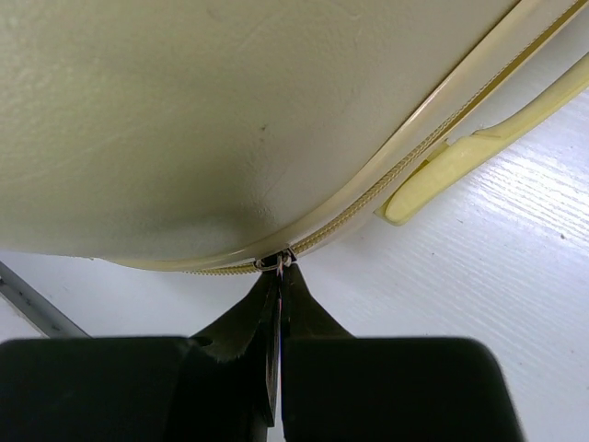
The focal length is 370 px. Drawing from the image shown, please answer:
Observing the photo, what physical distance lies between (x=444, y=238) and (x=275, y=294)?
0.15m

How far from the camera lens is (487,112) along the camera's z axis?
220mm

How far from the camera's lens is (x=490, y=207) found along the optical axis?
0.715 feet

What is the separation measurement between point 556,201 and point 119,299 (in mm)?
310

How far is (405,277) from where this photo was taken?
23.0 cm

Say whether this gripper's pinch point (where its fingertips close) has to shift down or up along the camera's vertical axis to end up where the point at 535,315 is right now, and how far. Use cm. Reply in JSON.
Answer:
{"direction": "down", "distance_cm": 3.4}

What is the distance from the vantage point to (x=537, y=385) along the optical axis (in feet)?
0.68

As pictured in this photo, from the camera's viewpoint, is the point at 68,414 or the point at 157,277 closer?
the point at 68,414

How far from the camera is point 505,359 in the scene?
0.21m

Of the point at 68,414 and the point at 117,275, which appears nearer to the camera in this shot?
the point at 68,414

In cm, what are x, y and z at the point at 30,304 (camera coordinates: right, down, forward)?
(-22.9, 7.0, 31.0)

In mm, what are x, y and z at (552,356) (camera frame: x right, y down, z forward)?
(147, 76, 206)

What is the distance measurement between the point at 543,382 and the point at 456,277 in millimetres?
75

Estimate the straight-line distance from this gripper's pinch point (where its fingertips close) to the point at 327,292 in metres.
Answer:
0.10

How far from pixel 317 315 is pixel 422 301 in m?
0.16

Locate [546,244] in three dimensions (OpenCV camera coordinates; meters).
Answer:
(0.145, 0.012, 0.209)

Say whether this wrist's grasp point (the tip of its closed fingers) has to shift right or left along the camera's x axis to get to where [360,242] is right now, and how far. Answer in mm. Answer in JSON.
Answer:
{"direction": "right", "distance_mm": 47}

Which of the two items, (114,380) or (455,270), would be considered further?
(455,270)

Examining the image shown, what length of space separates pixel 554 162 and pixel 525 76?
0.177 feet

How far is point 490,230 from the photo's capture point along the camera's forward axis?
217 mm

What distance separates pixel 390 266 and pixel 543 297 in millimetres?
88

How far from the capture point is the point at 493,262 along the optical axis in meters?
0.22

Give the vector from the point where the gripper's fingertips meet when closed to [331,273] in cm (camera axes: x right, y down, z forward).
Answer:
(2.9, 1.4, 9.4)

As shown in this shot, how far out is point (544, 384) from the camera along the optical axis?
0.21m

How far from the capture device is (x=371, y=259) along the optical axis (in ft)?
0.78

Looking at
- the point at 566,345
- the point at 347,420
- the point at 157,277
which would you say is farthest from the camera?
the point at 157,277

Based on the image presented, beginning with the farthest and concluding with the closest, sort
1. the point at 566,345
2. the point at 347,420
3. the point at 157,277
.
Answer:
the point at 157,277 → the point at 566,345 → the point at 347,420
